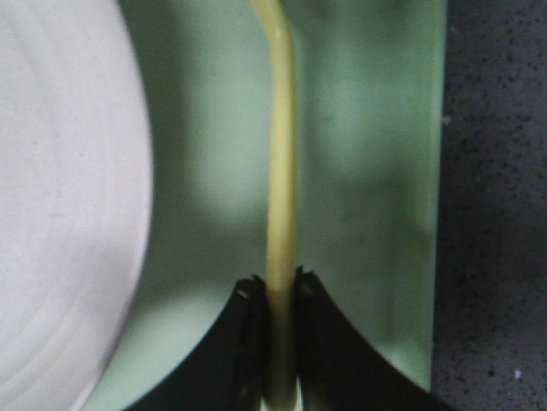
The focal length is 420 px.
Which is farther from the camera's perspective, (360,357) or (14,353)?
(14,353)

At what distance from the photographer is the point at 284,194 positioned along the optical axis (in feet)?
0.369

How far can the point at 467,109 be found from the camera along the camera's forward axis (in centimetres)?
13.8

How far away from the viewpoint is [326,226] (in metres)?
0.141

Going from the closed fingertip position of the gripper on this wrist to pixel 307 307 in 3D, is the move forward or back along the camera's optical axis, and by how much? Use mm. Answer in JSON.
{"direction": "back", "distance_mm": 22}

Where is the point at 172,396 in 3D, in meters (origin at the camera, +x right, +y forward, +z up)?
(-0.015, 0.065, -0.030)

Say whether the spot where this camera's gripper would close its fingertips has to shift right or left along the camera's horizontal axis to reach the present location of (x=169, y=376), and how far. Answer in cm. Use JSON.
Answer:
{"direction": "left", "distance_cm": 2.0}

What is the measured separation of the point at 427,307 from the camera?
135mm

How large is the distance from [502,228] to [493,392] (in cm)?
5.9

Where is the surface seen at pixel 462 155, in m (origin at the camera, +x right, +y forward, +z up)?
(0.063, 0.140, 0.013)

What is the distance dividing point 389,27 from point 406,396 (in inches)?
4.31

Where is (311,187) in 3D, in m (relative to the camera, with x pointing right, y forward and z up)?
(0.014, 0.140, 0.003)

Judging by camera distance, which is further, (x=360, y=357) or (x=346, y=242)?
(x=346, y=242)

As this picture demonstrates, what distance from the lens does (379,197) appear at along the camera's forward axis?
0.140m

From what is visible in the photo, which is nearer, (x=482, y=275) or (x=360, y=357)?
(x=360, y=357)

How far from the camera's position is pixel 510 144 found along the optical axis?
5.49 inches

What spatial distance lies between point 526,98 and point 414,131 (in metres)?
0.039

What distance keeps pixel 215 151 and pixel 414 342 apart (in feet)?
0.295

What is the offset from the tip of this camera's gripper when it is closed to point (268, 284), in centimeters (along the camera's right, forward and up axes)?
(-0.4, -1.0, 0.9)

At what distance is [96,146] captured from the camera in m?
0.130

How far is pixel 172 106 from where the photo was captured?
0.450ft

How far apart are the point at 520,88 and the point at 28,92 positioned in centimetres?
15.7

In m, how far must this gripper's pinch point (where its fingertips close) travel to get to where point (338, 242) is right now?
0.036

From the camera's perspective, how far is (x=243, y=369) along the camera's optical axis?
0.242 ft

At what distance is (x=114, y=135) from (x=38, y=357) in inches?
3.00
